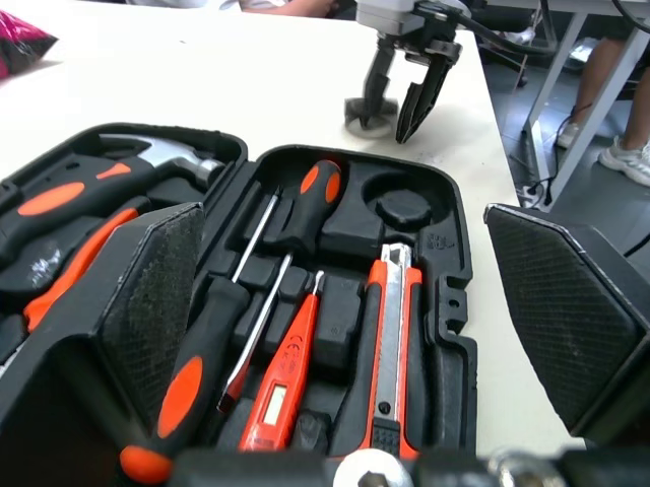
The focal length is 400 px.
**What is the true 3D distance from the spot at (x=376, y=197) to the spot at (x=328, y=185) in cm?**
3.5 cm.

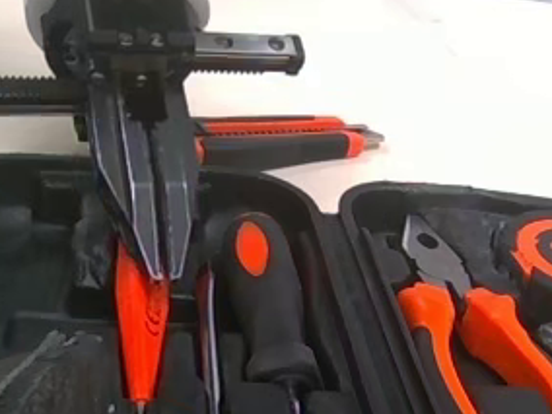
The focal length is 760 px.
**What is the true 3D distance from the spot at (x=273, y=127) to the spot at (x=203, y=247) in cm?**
12.7 cm.

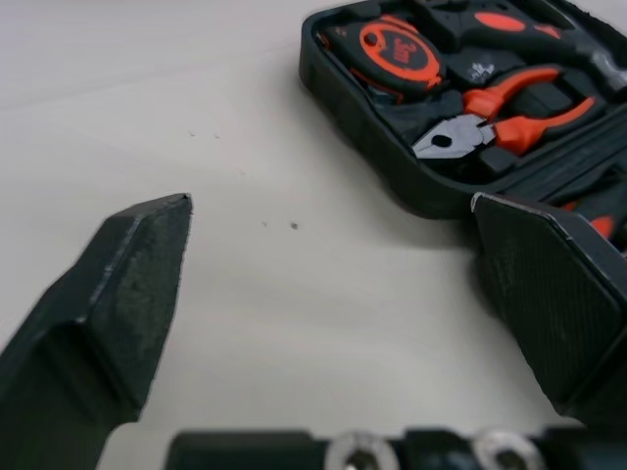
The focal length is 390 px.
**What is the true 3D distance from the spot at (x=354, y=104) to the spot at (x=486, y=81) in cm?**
9.1 cm.

